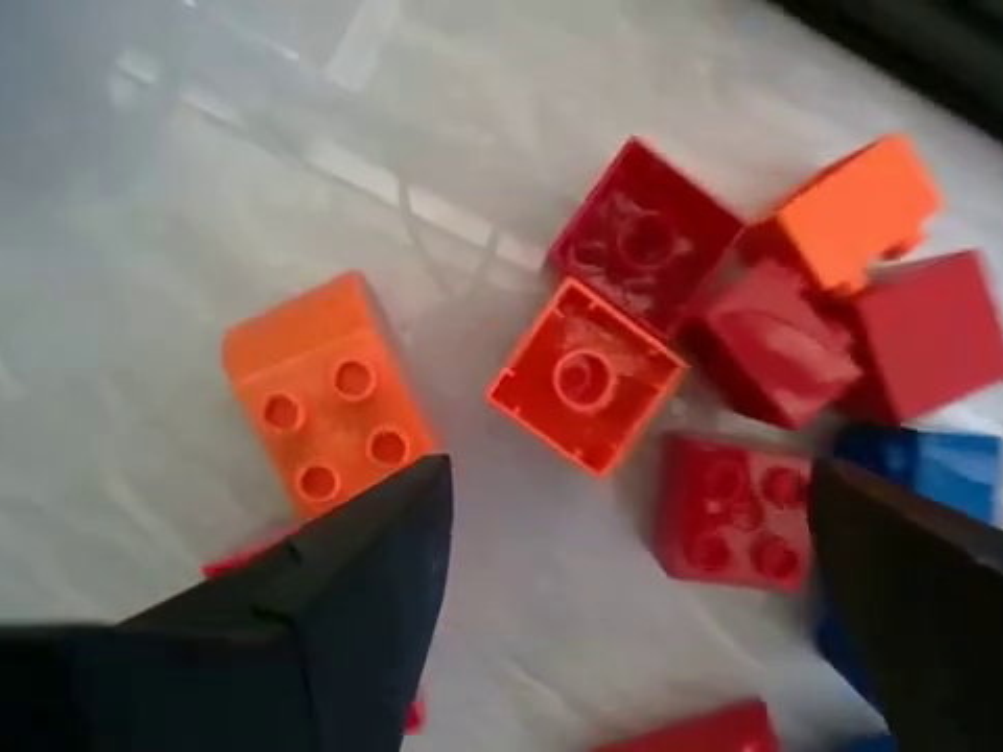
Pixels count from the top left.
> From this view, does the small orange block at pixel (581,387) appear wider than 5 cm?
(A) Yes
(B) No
B
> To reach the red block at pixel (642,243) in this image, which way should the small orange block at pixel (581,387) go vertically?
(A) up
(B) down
A
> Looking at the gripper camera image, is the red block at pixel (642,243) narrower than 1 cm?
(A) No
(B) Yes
A
